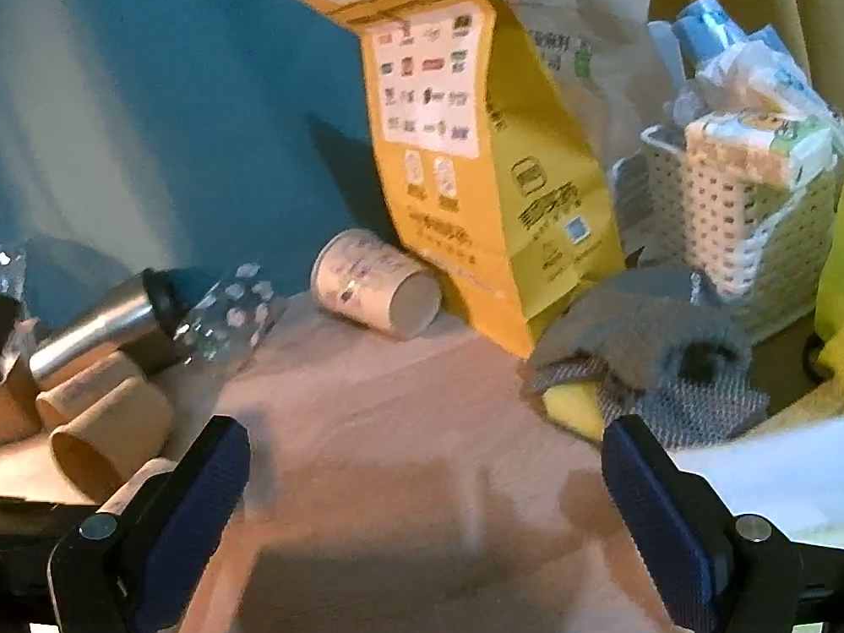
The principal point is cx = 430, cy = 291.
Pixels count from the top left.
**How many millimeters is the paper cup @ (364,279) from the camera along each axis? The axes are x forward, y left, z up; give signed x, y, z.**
(378, 44, -1)

